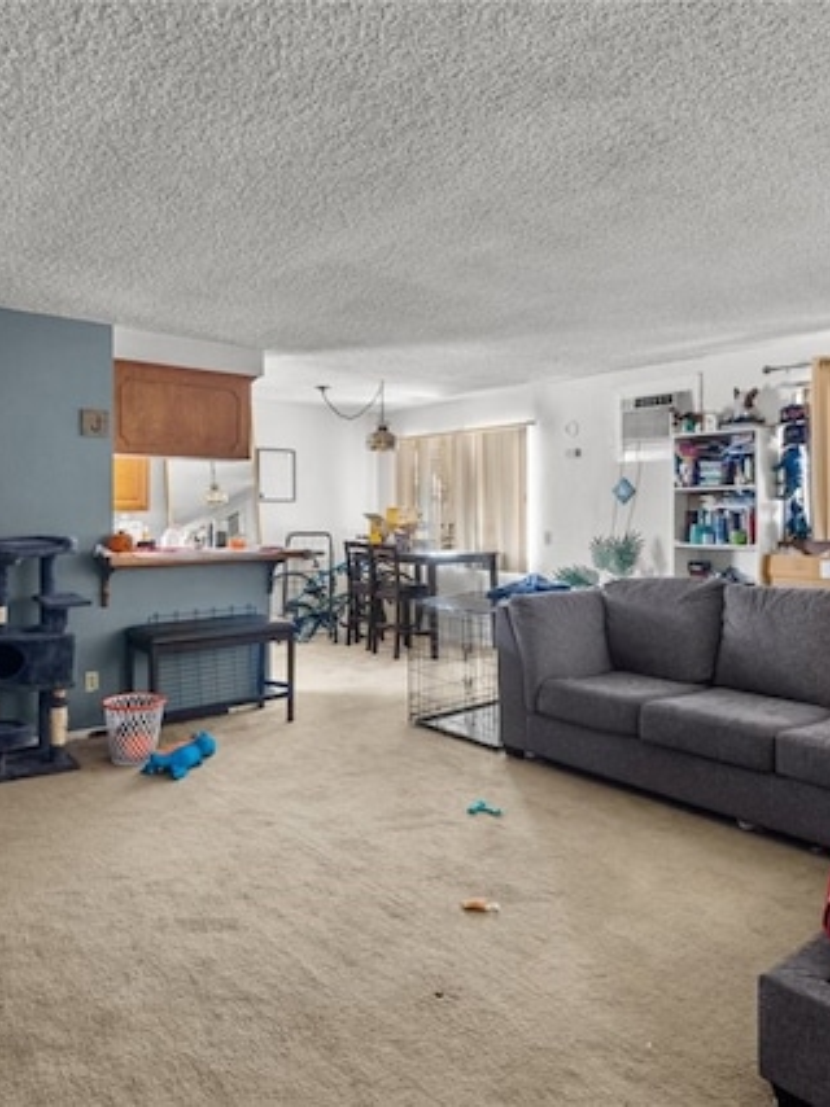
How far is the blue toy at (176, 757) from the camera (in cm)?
396.5
